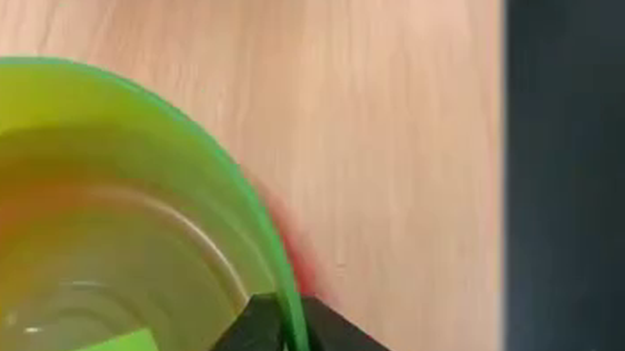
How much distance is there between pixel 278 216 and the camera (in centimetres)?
16.9

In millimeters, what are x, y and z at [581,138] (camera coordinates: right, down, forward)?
(77, -10, 181)

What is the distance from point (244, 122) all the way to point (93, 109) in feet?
0.198

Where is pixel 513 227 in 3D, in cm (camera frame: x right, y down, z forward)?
(5.6, 1.5, 17.0)

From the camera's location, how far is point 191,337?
0.135 m

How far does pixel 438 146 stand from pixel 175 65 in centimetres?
8.5

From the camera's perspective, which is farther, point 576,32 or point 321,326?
point 576,32

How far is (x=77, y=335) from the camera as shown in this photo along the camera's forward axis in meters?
0.135

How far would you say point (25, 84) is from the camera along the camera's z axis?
120 mm

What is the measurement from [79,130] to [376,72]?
93 mm

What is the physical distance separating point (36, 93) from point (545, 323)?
143 mm

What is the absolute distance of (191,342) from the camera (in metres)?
0.135

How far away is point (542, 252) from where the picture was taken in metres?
0.169

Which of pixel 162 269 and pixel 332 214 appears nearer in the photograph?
pixel 162 269

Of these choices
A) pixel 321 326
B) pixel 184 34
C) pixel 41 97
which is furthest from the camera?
pixel 184 34

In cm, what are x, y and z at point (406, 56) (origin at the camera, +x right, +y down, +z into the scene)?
(2.8, -3.6, 18.4)

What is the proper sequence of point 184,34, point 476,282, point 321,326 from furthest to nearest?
point 184,34 → point 476,282 → point 321,326

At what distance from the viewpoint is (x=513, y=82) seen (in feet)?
0.604

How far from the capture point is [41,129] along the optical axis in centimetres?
12.6

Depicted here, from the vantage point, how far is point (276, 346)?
0.081 m

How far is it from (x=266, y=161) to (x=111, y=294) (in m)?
0.062

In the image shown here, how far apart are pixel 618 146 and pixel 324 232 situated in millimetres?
88
